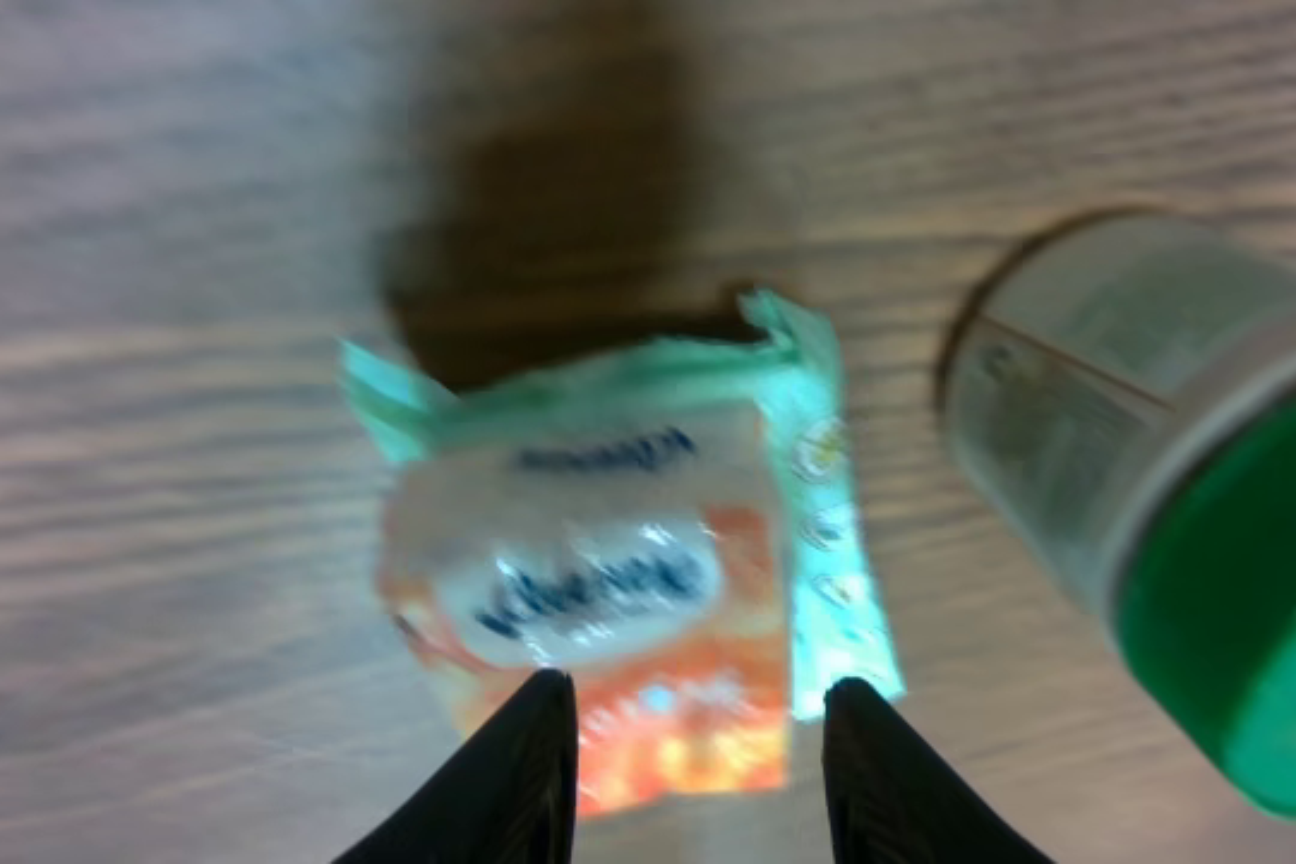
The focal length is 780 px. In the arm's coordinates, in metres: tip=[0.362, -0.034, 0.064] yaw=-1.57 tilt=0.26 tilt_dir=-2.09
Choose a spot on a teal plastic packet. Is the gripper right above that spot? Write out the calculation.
Teal plastic packet: pixel (663, 380)
Where the gripper would land: (669, 575)
Offset right in the image ≈ 0.003 m
Offset up in the image ≈ 0.020 m
Image right, in the arm's axes = (cos(yaw), sin(yaw)) = (cos(-1.57), sin(-1.57)) = (0.001, -1.000)
Image up, in the arm's axes = (-sin(yaw), cos(yaw)) = (1.000, 0.001)
Move = offset right · image right + offset up · image up = 0.003 · (0.001, -1.000) + 0.020 · (1.000, 0.001) = (0.020, -0.003) m
Target = tip + move = (0.362, -0.034) + (0.020, -0.003) = (0.382, -0.037) m
Length of the move = √(0.020² + (-0.003)²) = 0.02022 m
Lined up (within 0.02 m)? 0.02022 ≥ 0.02, so no
